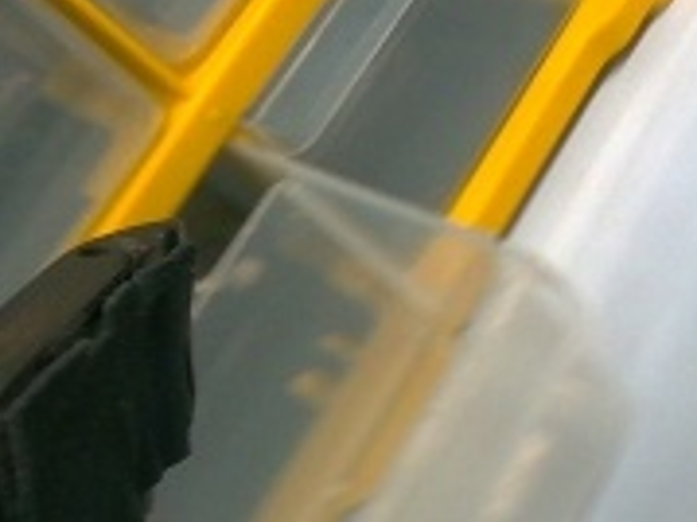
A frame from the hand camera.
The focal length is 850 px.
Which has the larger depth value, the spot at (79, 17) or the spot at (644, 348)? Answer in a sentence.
It's the spot at (644, 348).
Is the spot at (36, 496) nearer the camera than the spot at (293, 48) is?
Yes.
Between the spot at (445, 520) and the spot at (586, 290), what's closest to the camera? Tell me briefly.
the spot at (445, 520)
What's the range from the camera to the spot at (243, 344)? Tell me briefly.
Estimated at 217mm.
